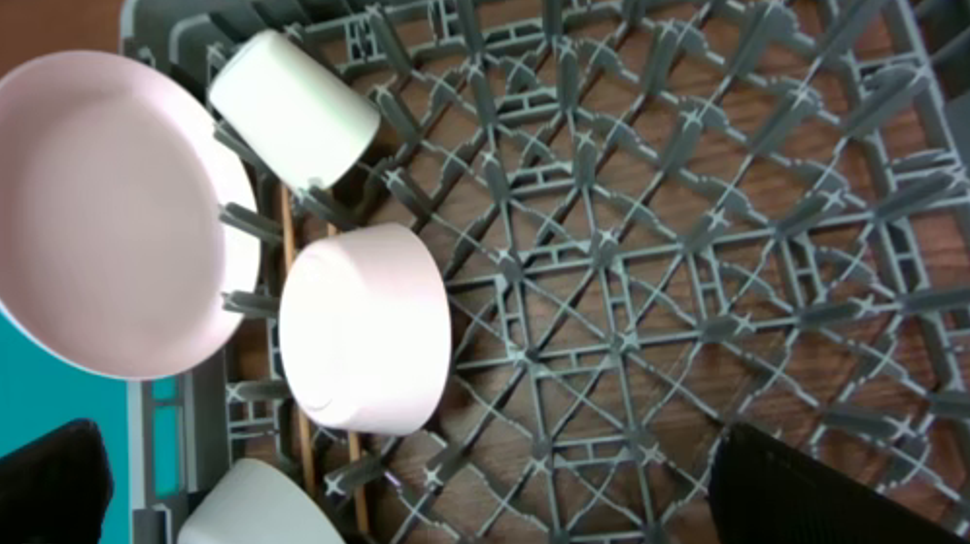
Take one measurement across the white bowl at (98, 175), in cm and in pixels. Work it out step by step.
Actual size ~ 17.9 cm
Edges: (10, 72), (201, 358)
Size in the image = sqrt((201 - 10)**2 + (358 - 72)**2) = 344 px
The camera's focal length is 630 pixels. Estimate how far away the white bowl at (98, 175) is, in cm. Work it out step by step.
Depth = focal length * actual size / size in the image = 630 * 17.9 / 344 = 32.8 cm
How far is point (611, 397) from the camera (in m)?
0.370
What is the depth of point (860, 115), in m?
0.350
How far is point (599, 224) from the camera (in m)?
0.394
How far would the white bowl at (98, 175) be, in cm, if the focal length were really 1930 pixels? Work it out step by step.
Depth = focal length * actual size / size in the image = 1930 * 17.9 / 344 = 100.4 cm
